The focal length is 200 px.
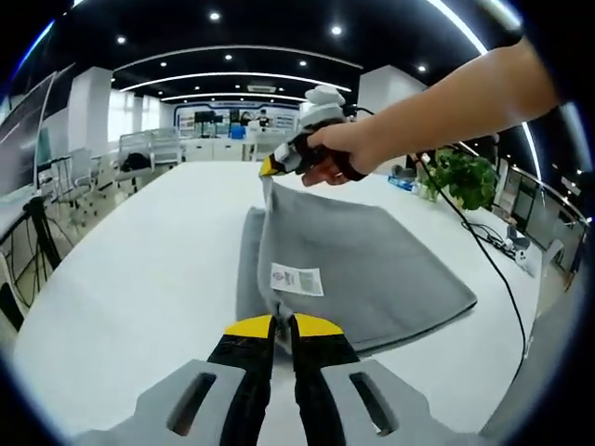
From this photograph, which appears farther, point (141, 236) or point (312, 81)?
point (312, 81)

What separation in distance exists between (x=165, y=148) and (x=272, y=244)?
106.51 inches

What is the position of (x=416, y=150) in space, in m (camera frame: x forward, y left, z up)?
(0.175, -0.140, 0.085)

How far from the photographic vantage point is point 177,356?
12.6 centimetres

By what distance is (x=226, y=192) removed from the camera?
1.712ft

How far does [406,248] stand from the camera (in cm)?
34.1

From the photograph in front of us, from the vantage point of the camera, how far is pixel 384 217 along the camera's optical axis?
457mm

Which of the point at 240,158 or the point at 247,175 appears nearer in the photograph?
the point at 247,175

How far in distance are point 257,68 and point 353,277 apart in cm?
539.5

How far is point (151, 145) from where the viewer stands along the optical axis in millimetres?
1993

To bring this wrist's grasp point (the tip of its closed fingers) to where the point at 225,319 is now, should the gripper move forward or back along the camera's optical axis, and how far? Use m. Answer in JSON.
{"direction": "forward", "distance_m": 0.054}

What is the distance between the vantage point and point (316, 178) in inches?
11.87

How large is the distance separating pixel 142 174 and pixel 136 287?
7.511 feet

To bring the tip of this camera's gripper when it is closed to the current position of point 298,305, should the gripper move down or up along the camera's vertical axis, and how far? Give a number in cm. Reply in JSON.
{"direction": "down", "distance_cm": 3.2}

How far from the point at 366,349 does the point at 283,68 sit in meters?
5.381

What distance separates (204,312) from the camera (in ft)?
0.590

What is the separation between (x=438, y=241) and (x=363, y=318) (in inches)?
14.47

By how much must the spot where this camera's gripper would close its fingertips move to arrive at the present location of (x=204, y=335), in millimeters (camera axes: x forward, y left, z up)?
(31, 81, -54)

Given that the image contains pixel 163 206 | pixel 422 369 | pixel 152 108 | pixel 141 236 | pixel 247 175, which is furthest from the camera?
pixel 152 108

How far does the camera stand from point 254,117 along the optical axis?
17.059 feet

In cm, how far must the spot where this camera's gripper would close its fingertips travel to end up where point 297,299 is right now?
8.4

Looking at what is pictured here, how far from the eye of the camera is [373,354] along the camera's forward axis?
15.3 centimetres

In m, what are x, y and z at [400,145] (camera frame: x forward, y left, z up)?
(0.182, -0.121, 0.090)

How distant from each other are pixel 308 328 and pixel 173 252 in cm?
25.2

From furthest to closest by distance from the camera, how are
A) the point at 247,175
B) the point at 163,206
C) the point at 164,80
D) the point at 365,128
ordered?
the point at 164,80
the point at 247,175
the point at 163,206
the point at 365,128

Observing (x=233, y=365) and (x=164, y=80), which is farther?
(x=164, y=80)

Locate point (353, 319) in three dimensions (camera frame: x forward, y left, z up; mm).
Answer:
(191, -68, -101)
